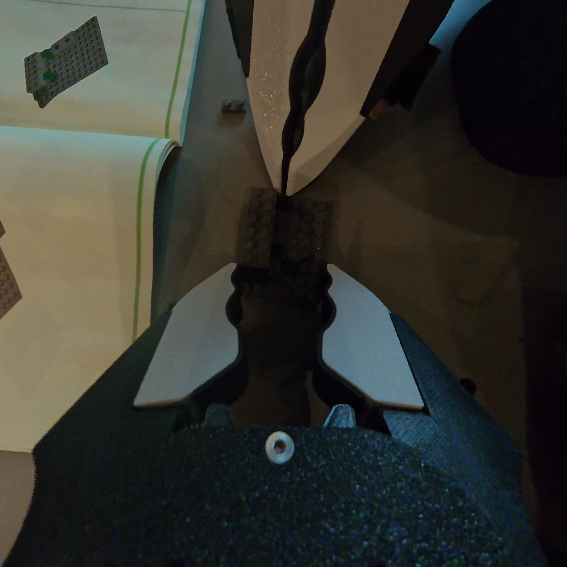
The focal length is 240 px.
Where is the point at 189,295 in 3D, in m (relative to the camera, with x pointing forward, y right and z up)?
(0.100, -0.039, -0.005)

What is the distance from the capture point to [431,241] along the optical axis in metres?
0.151

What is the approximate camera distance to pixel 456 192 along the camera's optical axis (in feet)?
0.511

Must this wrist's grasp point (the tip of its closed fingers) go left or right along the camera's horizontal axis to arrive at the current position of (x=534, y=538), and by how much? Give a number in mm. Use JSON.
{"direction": "right", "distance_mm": 45}

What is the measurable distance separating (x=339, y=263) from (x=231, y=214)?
0.076 metres

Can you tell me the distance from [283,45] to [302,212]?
76mm

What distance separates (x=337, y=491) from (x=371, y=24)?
0.147m

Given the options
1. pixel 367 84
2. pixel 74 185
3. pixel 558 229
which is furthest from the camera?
pixel 558 229

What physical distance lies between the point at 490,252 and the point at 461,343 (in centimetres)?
6.2

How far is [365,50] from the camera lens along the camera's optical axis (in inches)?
3.78

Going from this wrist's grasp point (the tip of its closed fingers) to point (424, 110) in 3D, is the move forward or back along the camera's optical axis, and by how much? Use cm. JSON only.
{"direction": "forward", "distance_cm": 1.9}

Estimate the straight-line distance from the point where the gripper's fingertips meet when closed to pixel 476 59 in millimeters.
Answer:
185

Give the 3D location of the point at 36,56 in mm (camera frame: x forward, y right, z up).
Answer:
(161, -167, 154)

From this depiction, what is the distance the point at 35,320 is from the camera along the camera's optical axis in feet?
0.440

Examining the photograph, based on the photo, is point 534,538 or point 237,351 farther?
point 237,351

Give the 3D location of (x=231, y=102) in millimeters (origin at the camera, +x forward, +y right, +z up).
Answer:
(159, -35, 121)

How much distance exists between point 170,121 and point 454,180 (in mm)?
191

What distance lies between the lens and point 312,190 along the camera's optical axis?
0.155m

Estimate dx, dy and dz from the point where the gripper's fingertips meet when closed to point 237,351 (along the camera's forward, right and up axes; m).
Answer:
(-0.069, -0.013, -0.030)

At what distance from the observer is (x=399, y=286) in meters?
0.147

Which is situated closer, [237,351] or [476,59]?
[237,351]

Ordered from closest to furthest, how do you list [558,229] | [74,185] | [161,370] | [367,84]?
[161,370] → [367,84] → [74,185] → [558,229]

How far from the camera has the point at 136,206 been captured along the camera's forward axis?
0.428 ft

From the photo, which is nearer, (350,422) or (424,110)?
(350,422)

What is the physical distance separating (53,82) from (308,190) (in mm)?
183

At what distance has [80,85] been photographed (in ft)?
0.518

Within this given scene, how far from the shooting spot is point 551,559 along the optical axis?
12.5cm
